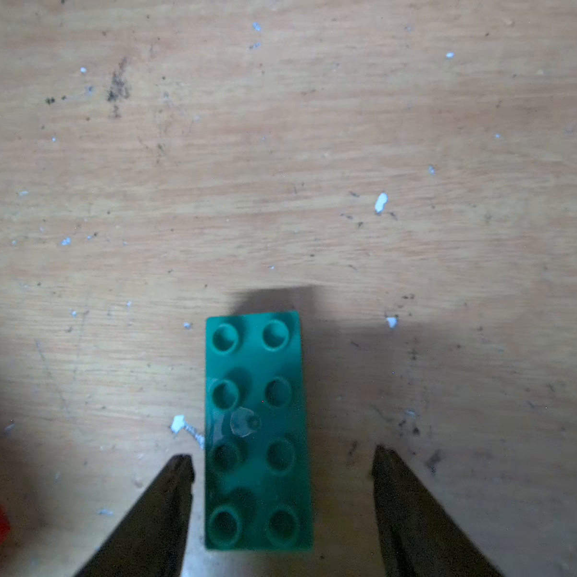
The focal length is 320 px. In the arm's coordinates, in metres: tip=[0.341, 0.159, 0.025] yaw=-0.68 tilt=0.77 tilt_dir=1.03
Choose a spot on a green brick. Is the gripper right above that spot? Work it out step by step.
Green brick: at (257, 429)
Spot straight below the gripper: (275, 470)
Gap right in the picture ~ -0.004 m
Gap up in the picture ~ 0.011 m
Picture right, in the arm's axes = (cos(yaw), sin(yaw)) = (cos(-0.68), sin(-0.68)) = (0.778, -0.629)
Picture up, in the arm's axes = (-sin(yaw), cos(yaw)) = (0.629, 0.778)
Move = gap right * picture right + gap up * picture up = -0.004 * (0.778, -0.629) + 0.011 * (0.629, 0.778) = (0.004, 0.011) m
New position = tip + move = (0.341, 0.159) + (0.004, 0.011) = (0.345, 0.170) m
Length of the move = sqrt(0.004**2 + 0.011**2) = 0.012 m
Lined up (within 0.02 m)? 0.012 < 0.02, so yes
